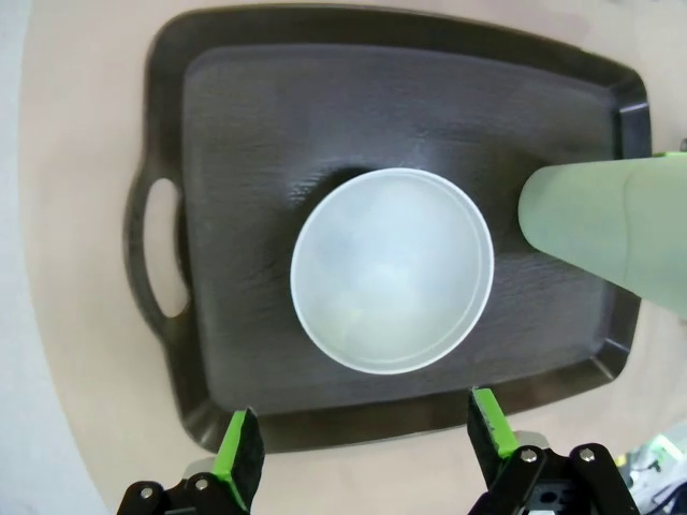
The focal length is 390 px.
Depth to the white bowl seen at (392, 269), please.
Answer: 259 millimetres.
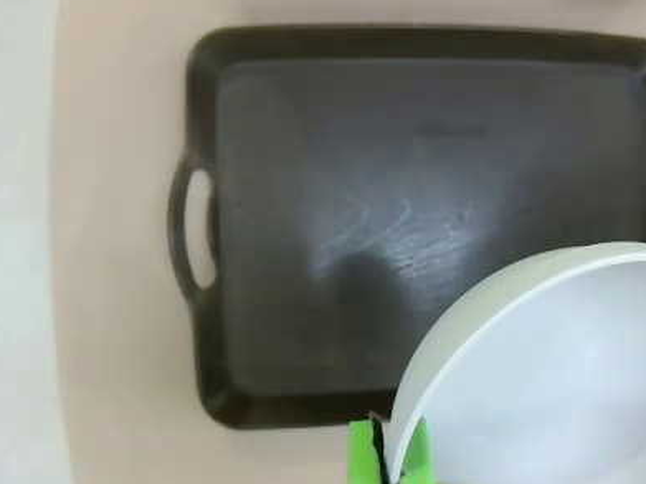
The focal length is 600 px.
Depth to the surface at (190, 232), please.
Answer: 434 millimetres.
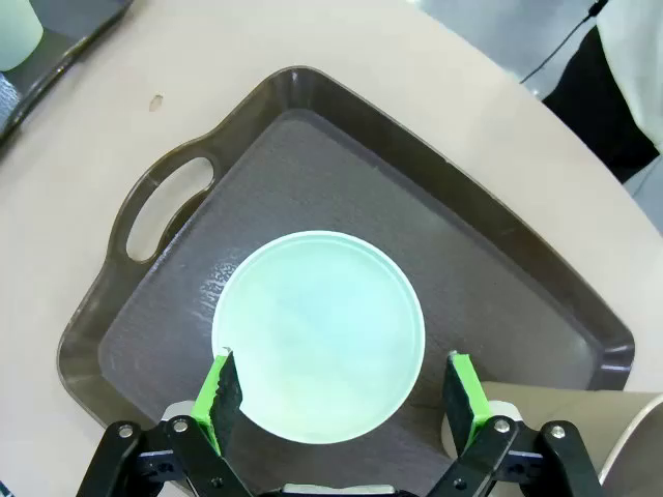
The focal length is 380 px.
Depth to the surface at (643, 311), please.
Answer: 289 millimetres.
